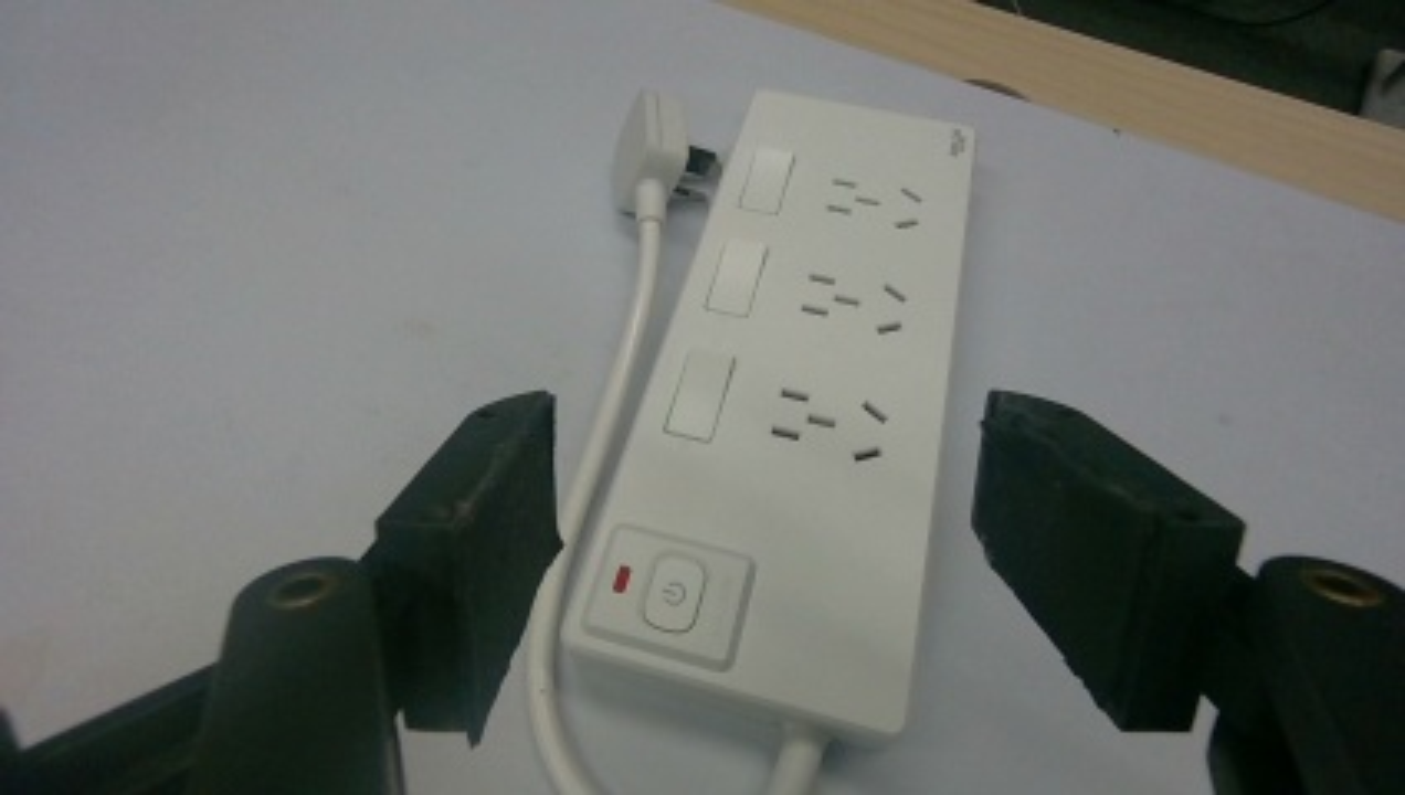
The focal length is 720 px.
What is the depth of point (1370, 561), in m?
0.21
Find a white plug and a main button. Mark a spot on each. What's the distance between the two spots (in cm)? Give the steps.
White plug: pixel (651, 137), depth ≈ 25.0 cm
Main button: pixel (664, 597), depth ≈ 17.9 cm
Gap across the image ≈ 14.0 cm
Depth gap = 25.0 - 17.9 = 7.1 cm
Straight-line distance = √(gap across the image² + depth gap²) = √(14.0² + 7.1²) = 15.7 cm
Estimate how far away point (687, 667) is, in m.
0.17
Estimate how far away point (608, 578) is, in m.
0.18
